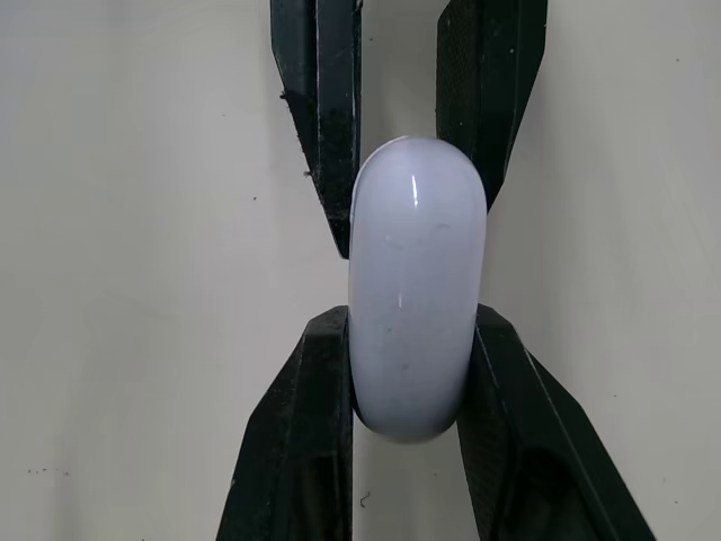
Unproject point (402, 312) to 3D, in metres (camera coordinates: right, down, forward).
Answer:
(0.006, 0.006, 0.066)

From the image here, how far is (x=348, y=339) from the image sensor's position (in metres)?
0.076

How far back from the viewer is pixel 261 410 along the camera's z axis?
65mm

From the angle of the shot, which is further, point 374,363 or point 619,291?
point 619,291

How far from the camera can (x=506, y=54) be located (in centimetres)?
8.6

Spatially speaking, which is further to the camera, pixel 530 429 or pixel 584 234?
pixel 584 234

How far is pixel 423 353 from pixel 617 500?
0.102 ft

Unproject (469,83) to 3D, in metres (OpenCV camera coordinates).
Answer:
(0.022, -0.039, 0.091)

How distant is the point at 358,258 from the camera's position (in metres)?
0.070

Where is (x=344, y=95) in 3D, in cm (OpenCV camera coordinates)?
(-0.3, -3.4, 8.4)

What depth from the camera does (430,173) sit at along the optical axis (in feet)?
0.222

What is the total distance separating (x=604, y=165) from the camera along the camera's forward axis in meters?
0.148

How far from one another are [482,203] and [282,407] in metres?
0.044

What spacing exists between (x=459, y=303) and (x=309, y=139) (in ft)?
0.144

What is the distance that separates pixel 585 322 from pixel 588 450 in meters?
0.091

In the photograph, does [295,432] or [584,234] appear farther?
[584,234]

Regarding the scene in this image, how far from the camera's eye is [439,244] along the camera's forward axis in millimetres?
65

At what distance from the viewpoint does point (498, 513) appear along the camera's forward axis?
0.064m

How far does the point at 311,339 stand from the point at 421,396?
0.066ft

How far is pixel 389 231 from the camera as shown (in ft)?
0.217

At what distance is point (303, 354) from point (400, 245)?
23mm
